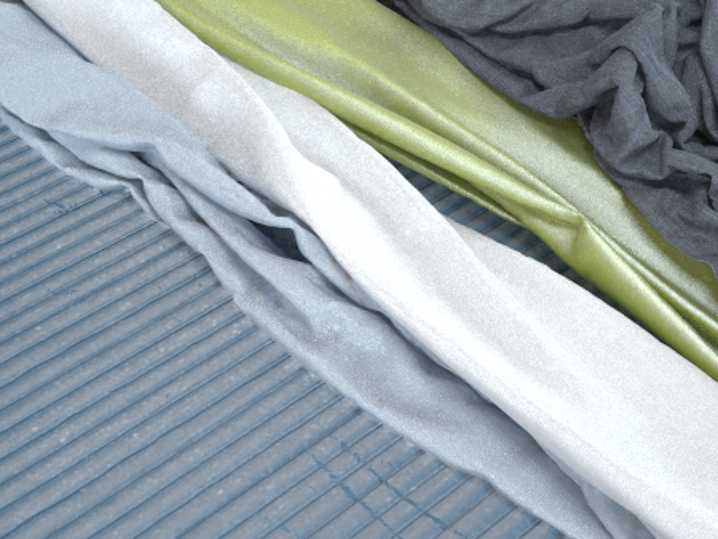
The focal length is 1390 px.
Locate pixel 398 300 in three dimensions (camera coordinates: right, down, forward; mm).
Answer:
(41, 31, 1490)

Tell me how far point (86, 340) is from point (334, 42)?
0.55 meters

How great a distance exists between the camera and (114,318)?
5.14 ft

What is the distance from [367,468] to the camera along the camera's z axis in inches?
56.7

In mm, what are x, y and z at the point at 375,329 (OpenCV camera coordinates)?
(18, 63, 1530)

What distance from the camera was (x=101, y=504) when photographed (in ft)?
4.56

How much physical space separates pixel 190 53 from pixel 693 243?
0.70 m

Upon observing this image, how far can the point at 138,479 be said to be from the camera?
141 cm

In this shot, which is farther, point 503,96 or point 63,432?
point 503,96

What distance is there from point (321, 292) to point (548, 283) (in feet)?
0.84

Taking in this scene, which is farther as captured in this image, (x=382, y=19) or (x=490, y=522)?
(x=382, y=19)

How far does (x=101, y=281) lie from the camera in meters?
1.61

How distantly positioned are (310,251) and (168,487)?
307 mm

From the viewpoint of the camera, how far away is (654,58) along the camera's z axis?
5.44 ft

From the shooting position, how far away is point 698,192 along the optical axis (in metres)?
1.60

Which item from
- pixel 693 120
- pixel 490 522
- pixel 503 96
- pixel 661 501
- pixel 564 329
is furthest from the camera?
pixel 503 96

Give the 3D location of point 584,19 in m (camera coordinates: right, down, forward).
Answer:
(0.30, -0.33, 1.81)

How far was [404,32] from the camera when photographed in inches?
74.0

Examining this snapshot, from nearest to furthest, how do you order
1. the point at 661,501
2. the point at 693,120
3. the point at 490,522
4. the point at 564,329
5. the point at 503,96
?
the point at 661,501
the point at 490,522
the point at 564,329
the point at 693,120
the point at 503,96

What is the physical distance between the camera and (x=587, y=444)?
1.35 meters

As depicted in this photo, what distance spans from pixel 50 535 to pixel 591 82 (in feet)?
2.60

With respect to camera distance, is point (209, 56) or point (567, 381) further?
point (209, 56)
